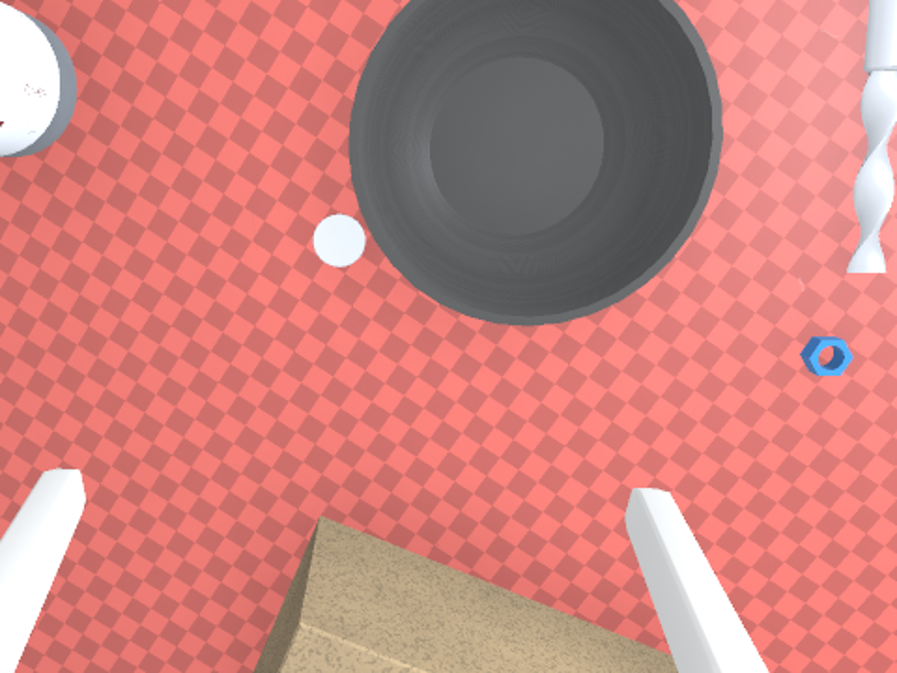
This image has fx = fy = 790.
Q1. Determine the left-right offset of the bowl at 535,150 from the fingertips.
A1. 5.8 centimeters right

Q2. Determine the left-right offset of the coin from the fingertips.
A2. 0.8 centimeters left

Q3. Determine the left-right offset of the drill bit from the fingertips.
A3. 16.7 centimeters right

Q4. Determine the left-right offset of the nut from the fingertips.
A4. 16.7 centimeters right

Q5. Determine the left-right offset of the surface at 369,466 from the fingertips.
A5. 0.4 centimeters right

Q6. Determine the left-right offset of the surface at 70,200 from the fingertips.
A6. 10.5 centimeters left

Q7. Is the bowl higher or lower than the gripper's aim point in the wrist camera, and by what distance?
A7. 0.5 centimeters up

